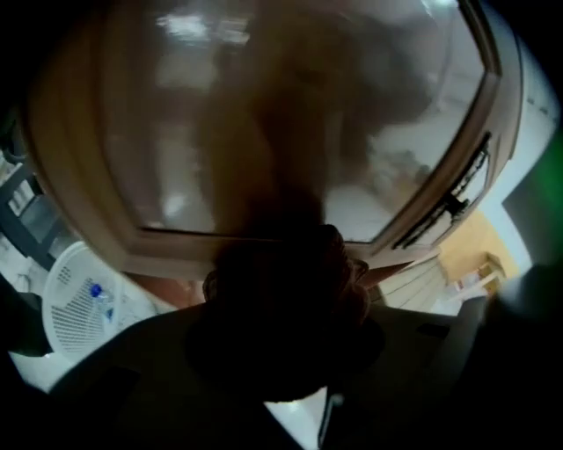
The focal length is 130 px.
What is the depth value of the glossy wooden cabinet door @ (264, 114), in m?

0.033m

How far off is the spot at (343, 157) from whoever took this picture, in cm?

4.7cm

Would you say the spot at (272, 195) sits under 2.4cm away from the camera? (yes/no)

no

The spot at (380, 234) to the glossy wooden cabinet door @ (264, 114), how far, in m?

0.120m

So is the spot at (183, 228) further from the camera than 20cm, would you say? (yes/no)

no

